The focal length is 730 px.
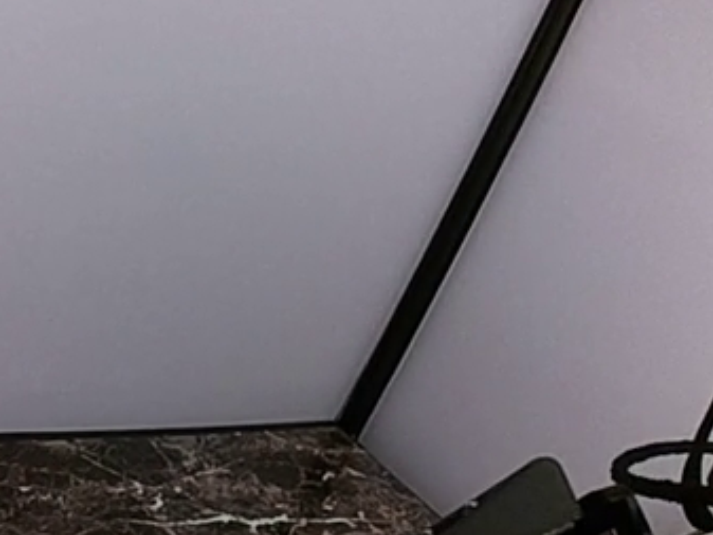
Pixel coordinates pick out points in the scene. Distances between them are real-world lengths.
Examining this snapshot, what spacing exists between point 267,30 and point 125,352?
13.49 inches

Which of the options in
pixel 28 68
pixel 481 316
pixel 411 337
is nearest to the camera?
pixel 28 68

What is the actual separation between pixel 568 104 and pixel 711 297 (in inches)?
12.39

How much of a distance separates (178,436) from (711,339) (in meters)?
0.61

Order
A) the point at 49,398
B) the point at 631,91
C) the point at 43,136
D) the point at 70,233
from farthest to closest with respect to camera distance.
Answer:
the point at 631,91 → the point at 49,398 → the point at 70,233 → the point at 43,136

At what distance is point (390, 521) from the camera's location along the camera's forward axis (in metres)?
0.80

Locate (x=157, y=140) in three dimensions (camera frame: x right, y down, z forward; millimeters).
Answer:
(-174, -113, 618)

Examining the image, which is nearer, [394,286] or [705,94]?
[705,94]

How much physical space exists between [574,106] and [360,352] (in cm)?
44.1

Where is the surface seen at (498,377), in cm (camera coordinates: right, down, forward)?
(18.5, 14.2, 92.9)

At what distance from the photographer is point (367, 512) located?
78.9 centimetres

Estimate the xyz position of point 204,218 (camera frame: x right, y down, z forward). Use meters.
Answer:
(-0.148, -0.048, 0.697)

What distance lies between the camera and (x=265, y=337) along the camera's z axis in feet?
2.76

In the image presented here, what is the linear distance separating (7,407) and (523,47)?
0.76 metres

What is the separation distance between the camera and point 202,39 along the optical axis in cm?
60.0

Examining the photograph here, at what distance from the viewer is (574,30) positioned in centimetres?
91.7

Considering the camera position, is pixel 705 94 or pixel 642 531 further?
pixel 705 94

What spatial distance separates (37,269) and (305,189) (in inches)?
11.90

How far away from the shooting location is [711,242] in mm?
773

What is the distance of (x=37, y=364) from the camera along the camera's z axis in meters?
0.63

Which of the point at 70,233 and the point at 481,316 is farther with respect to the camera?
the point at 481,316

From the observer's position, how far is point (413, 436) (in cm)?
100.3

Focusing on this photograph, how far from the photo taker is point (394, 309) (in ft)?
3.31
